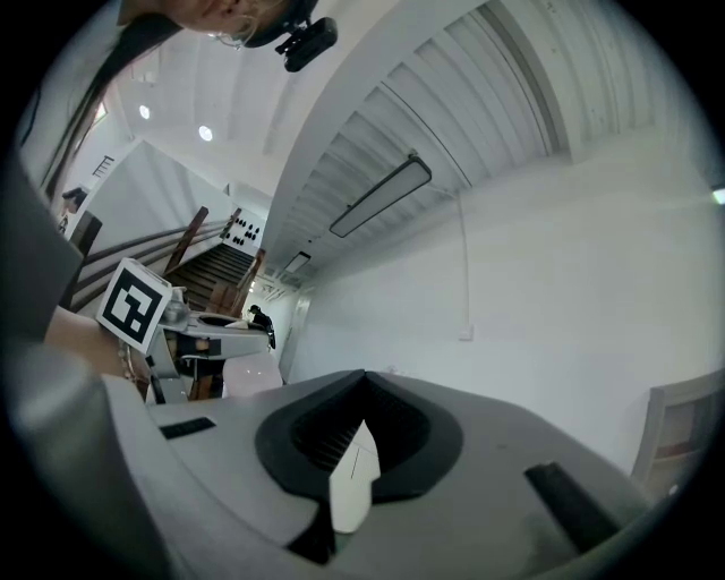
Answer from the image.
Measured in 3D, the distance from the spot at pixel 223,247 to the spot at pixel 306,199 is 382 cm.
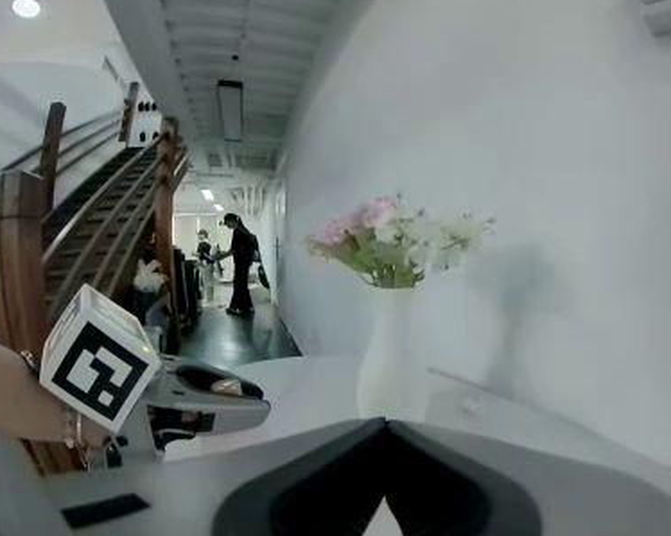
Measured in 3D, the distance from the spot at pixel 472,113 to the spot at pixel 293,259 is 226 cm.
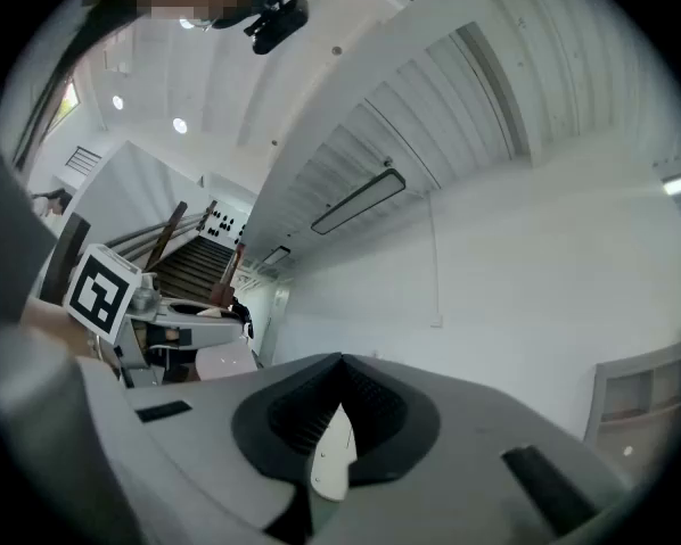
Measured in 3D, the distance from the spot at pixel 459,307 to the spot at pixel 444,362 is 38 cm.
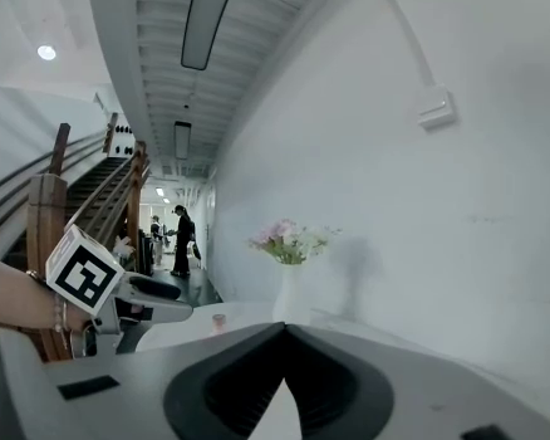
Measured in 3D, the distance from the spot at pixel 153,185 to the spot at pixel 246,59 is 435 cm.
